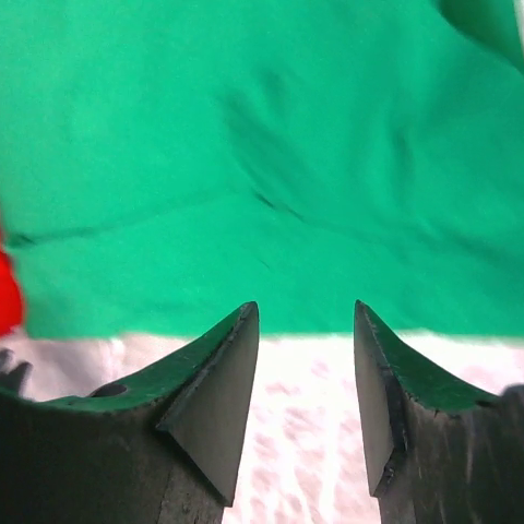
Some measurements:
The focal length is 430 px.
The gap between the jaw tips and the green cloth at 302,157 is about 14.0 centimeters.
